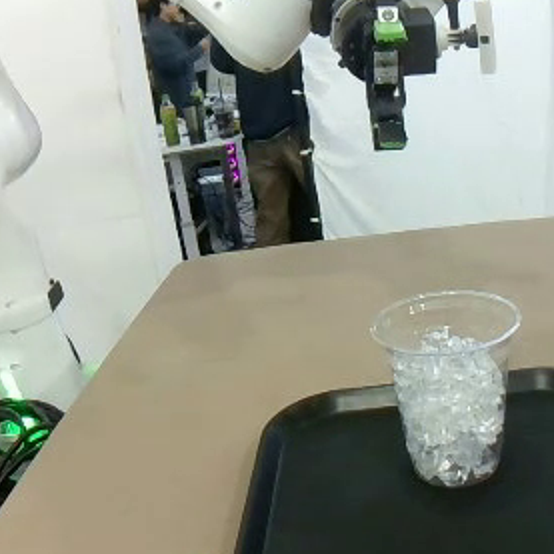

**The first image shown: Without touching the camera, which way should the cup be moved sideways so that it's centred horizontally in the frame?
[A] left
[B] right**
A

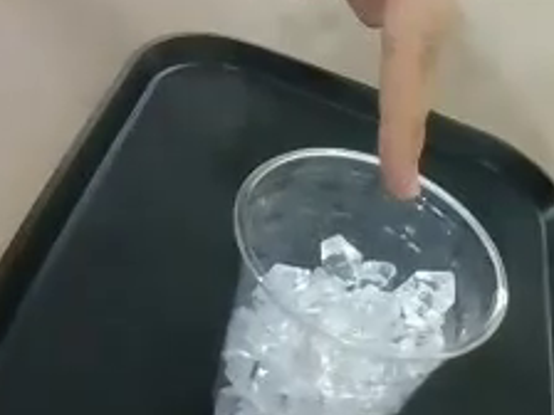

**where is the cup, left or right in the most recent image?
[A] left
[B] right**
B

